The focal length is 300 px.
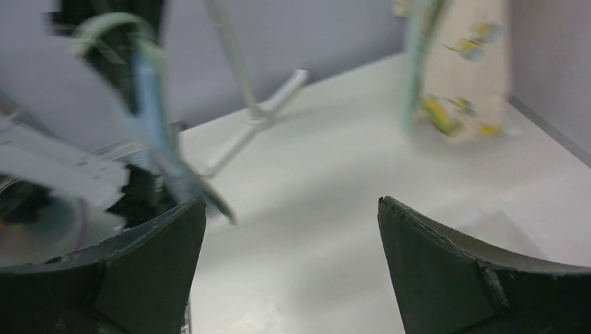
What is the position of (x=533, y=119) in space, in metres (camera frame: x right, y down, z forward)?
(0.454, -0.093, 0.566)

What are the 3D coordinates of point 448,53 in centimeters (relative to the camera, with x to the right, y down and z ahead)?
(18.4, -13.7, 35.6)

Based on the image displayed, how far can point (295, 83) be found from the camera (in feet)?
2.516

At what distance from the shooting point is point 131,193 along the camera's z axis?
0.486 metres

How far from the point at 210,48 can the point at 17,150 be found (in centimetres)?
42.6

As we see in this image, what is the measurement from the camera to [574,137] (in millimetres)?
512

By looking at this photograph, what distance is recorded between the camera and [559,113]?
52.3cm

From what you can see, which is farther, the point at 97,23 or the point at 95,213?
the point at 95,213

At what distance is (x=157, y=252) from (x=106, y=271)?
2.6 centimetres

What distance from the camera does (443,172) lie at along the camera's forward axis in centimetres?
53.8

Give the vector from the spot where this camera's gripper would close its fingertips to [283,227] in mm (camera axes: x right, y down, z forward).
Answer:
(-18, 90, 392)

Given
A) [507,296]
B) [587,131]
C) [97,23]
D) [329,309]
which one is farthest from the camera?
[587,131]

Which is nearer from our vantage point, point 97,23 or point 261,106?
point 97,23

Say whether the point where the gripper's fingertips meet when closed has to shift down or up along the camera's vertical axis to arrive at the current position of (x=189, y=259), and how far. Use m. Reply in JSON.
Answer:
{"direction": "down", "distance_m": 0.022}

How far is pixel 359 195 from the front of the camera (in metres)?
0.546

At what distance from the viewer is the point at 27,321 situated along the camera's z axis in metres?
0.054

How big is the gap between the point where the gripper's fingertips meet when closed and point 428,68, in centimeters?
32.4

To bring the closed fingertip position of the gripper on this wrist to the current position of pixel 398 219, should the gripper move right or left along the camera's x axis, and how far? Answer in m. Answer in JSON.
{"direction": "right", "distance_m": 0.044}

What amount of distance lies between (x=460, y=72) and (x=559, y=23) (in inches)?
10.58

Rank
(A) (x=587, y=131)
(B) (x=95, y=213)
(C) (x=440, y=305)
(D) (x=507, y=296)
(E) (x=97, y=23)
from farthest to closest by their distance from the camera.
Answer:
1. (B) (x=95, y=213)
2. (A) (x=587, y=131)
3. (E) (x=97, y=23)
4. (C) (x=440, y=305)
5. (D) (x=507, y=296)

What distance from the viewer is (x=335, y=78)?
29.91 inches

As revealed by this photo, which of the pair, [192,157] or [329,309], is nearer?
[329,309]

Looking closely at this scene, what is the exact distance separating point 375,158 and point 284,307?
0.318 m

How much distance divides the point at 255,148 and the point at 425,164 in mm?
352

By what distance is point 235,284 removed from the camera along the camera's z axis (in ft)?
1.623

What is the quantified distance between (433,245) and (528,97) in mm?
650

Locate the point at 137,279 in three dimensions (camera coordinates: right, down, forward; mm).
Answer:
(-44, 32, 85)
